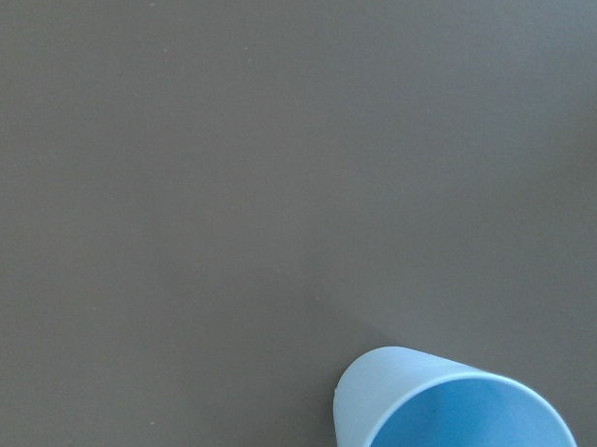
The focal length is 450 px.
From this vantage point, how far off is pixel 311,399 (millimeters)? 209mm.
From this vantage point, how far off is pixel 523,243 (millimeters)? 224mm.
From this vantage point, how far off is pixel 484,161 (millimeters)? 223mm.
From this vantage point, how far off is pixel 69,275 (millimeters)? 199mm.
